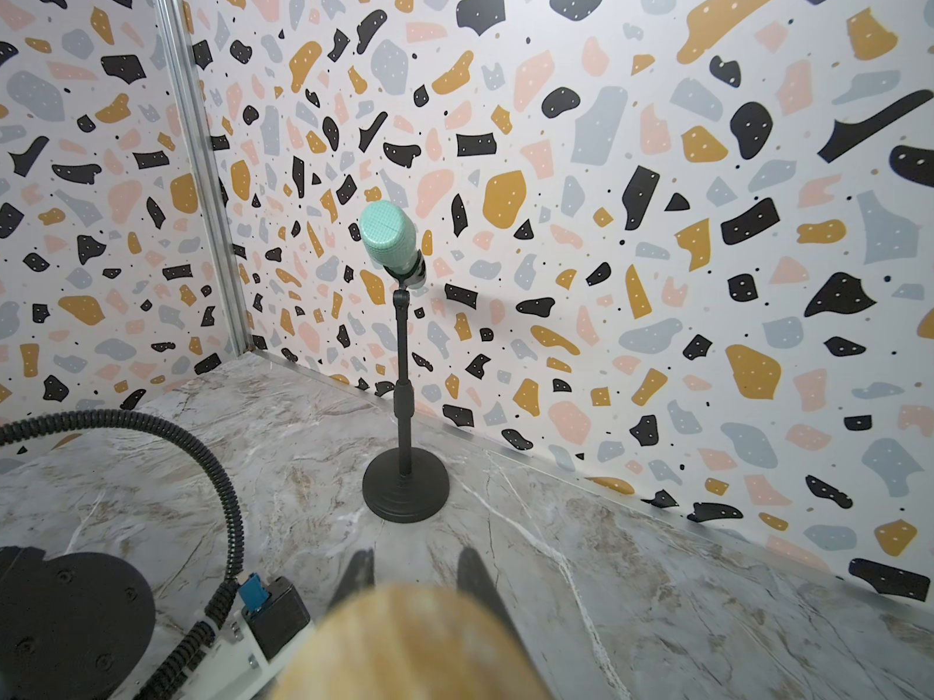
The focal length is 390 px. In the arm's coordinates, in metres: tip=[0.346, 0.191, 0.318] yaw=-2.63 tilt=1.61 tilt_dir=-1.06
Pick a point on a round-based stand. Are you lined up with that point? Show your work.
Round-based stand: pixel (403, 498)
Where the gripper would land if lowered vertically: below the picture
Gap right in the picture ~ -0.022 m
Gap up in the picture ~ 0.307 m
Picture right, in the arm's axes = (cos(yaw), sin(yaw)) = (cos(-2.63), sin(-2.63)) = (-0.872, -0.490)
Picture up, in the arm's axes = (-sin(yaw), cos(yaw)) = (0.490, -0.872)
Move = gap right * picture right + gap up * picture up = -0.022 * (-0.872, -0.490) + 0.307 * (0.490, -0.872) = (0.170, -0.257) m
Target = tip + move = (0.346, 0.191) + (0.170, -0.257) = (0.516, -0.066) m
Length of the move = sqrt(0.170**2 + (-0.257)**2) = 0.308 m
Lined up (within 0.02 m)? 0.308 >= 0.02, so no
